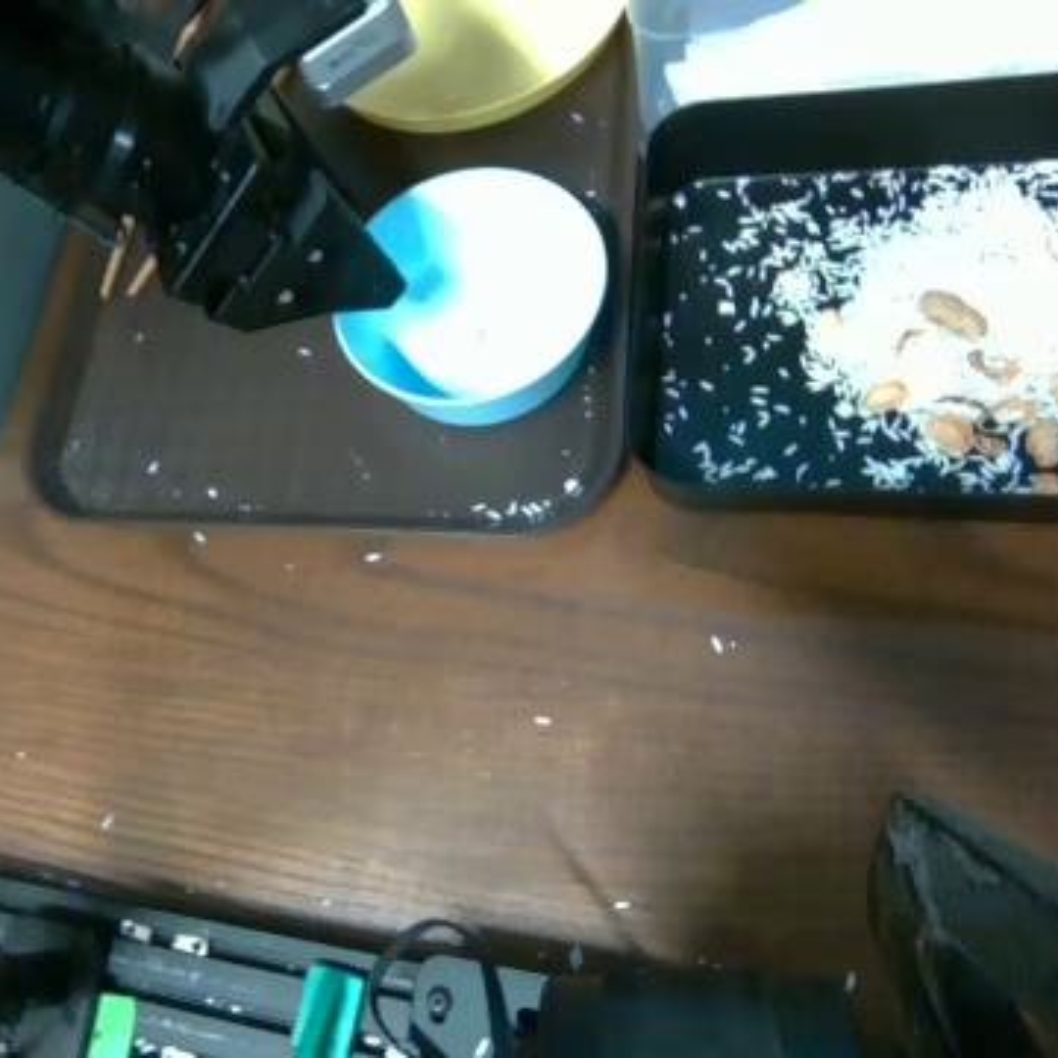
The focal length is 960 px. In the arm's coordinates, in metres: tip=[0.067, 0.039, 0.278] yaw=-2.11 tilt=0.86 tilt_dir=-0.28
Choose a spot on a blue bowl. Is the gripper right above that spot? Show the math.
Blue bowl: pixel (471, 351)
Where the gripper would land: (616, 909)
Error right in the image ≈ -0.046 m
Error up in the image ≈ 0.242 m
Image right, in the arm's axes = (cos(yaw), sin(yaw)) = (cos(-2.11), sin(-2.11)) = (-0.513, -0.858)
Image up, in the arm's axes = (-sin(yaw), cos(yaw)) = (0.858, -0.513)
Move = error right · image right + error up · image up = -0.046 · (-0.513, -0.858) + 0.242 · (0.858, -0.513) = (0.231, -0.085) m
Goal = tip + move = (0.067, 0.039) + (0.231, -0.085) = (0.298, -0.046) m
Distance to move = √(0.231² + (-0.085)²) = 0.246 m
Lined up (within 0.02 m)? 0.246 ≥ 0.02, so no
